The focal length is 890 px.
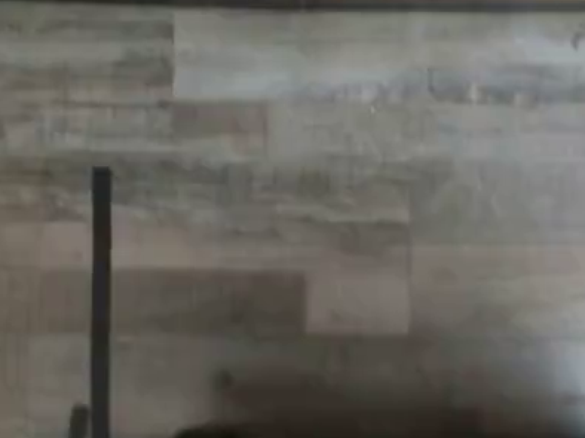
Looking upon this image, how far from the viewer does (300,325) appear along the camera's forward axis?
2.990 feet

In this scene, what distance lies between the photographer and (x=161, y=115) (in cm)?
93.2

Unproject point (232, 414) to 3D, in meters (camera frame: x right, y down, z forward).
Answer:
(-0.060, 0.197, 0.914)

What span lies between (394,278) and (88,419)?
338 mm

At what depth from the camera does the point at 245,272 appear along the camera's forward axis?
3.015ft

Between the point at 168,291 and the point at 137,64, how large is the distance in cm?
23.7

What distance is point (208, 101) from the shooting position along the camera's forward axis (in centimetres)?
92.9

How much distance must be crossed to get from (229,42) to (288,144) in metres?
0.124

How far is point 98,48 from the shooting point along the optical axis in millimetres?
940

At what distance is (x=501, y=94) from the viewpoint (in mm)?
905

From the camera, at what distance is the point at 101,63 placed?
3.082 ft

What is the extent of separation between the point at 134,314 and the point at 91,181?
14.2 cm

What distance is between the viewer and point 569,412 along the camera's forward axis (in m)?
0.886

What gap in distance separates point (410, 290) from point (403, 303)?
0.61 inches

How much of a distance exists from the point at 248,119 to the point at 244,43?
80mm

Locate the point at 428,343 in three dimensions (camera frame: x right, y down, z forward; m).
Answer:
(0.137, 0.126, 0.899)

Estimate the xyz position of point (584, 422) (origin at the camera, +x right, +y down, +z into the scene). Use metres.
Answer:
(0.291, 0.202, 0.885)

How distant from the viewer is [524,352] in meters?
0.892
